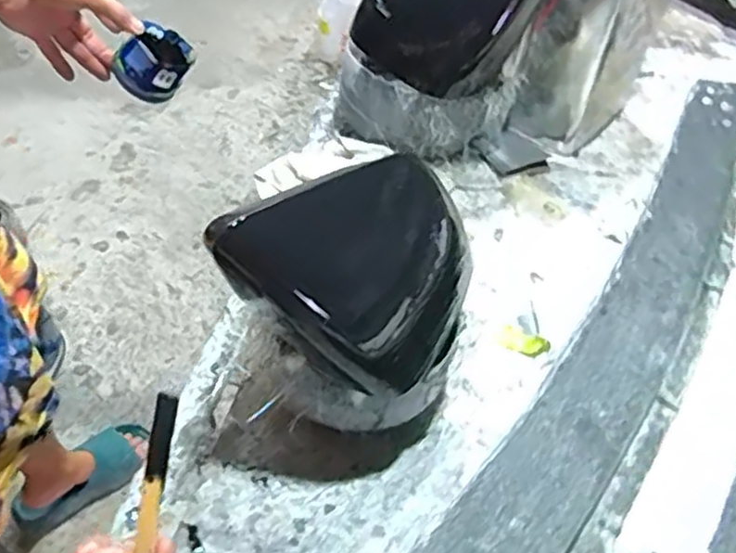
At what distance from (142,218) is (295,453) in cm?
131.0

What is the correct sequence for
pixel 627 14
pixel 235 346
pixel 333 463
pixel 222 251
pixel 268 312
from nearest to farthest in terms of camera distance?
pixel 222 251 < pixel 268 312 < pixel 333 463 < pixel 235 346 < pixel 627 14

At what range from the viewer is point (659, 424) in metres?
0.52

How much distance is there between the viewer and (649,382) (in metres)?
0.49

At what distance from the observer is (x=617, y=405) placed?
1.544 feet

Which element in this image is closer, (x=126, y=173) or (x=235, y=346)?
(x=235, y=346)

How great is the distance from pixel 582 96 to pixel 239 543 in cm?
63.8

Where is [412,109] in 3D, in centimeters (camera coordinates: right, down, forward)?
(4.7, -17.4, 72.7)

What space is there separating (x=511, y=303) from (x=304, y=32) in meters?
1.85

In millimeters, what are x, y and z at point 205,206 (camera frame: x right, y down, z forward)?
(-418, -180, 1777)

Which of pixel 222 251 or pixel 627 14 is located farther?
pixel 627 14

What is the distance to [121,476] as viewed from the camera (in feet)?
4.12

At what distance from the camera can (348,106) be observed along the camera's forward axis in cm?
78.0

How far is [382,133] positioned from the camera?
76.3 centimetres

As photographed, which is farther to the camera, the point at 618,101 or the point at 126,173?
the point at 126,173

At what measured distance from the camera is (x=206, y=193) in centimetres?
179.2

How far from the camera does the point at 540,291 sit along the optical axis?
2.219 ft

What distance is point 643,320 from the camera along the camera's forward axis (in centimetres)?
52.7

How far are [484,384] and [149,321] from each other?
1.08 meters

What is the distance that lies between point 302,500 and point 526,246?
1.178 ft

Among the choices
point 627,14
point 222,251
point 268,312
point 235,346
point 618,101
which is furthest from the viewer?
point 618,101

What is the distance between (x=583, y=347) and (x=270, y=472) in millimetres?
251

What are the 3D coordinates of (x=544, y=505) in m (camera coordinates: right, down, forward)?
(0.104, 0.135, 0.415)
